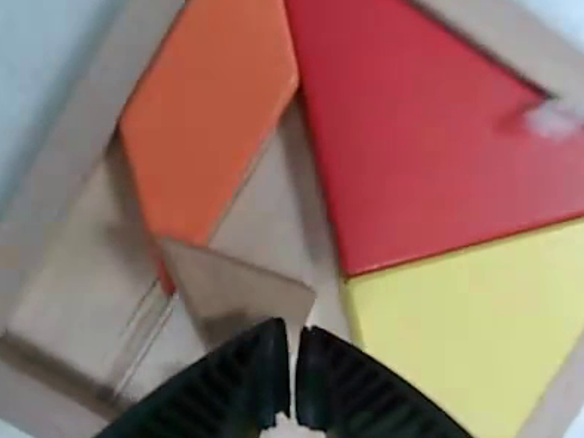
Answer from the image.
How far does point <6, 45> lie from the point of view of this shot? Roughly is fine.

13 centimetres.

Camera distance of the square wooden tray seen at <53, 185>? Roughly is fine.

I'd estimate 12 centimetres.

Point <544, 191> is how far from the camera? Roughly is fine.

Roughly 13 centimetres from the viewpoint.

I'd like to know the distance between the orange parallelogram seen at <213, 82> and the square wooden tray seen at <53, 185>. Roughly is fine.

3 centimetres or so.

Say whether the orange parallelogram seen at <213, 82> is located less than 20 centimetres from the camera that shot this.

Yes.

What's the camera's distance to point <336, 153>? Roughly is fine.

Looks like 13 centimetres.

